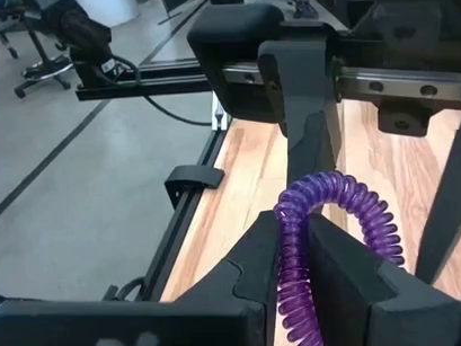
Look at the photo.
Q1. If I want the fingers aimed exactly at the purple coiled spring keychain, how do I shift them without going forward?
A1. 1.2 centimetres right and 0.9 centimetres up.

Q2. Tell me the along-axis distance from the gripper's tips to the purple coiled spring keychain.
A2. 0.8 centimetres.

